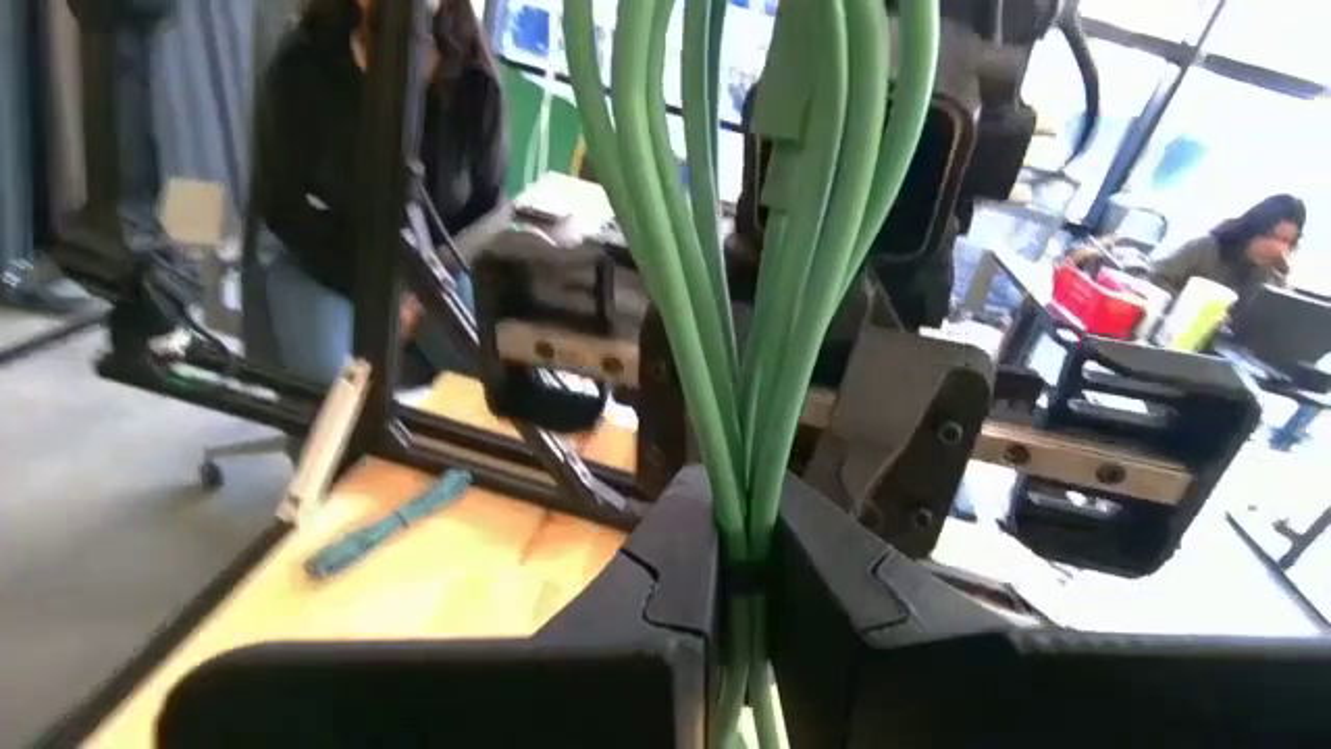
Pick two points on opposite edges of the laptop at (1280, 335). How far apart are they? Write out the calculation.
Real span: about 24.2 cm
Endpoints: (1271, 366), (1294, 293)
Span in the image = sqrt((1294 - 1271)^2 + (366 - 293)^2) = 77 px
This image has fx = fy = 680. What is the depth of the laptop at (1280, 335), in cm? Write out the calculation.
Depth = focal length * real span / span in the image = 680 * 24.2 / 77 = 213.7 cm
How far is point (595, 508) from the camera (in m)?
0.670
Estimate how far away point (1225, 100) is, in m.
2.982
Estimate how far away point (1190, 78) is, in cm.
296.4
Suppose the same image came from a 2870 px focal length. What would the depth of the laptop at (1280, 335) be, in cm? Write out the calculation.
Depth = focal length * real span / span in the image = 2870 * 24.2 / 77 = 902.0 cm
